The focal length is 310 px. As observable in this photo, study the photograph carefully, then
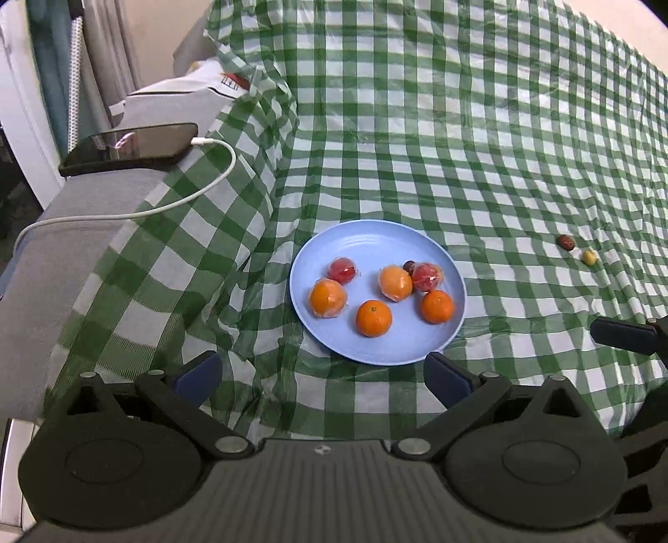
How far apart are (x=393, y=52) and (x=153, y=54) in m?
0.713

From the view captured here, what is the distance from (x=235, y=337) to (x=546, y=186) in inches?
25.08

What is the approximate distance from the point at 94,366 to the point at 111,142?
0.257m

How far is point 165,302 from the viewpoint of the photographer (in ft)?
0.673

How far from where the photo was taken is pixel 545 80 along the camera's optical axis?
0.467 meters

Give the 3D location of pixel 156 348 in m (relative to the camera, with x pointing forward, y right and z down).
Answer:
(0.175, -0.108, 0.046)

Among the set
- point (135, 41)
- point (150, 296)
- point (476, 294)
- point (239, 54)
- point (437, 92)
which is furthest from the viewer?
point (135, 41)

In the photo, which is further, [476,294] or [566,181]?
[566,181]

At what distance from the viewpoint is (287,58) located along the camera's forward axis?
1.636 feet

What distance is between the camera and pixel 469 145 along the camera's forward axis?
0.547 metres

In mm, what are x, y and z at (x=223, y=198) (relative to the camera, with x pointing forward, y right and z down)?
(312, -107, -84)

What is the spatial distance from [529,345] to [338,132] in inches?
19.65

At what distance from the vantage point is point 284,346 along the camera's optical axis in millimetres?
291

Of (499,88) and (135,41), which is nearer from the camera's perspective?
(499,88)

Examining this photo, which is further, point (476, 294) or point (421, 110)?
point (421, 110)

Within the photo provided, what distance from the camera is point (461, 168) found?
1.720 feet

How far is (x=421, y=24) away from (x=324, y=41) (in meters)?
0.203

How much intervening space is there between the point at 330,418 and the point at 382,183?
37.6 centimetres

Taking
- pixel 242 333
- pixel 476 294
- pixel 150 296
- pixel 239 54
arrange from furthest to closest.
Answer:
pixel 239 54 → pixel 476 294 → pixel 242 333 → pixel 150 296

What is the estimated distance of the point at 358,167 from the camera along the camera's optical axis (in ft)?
1.694

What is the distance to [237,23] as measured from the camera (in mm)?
451

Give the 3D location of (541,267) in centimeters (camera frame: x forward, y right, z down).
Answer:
(37.9, 32.1, -1.5)

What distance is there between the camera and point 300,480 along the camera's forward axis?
0.049 meters
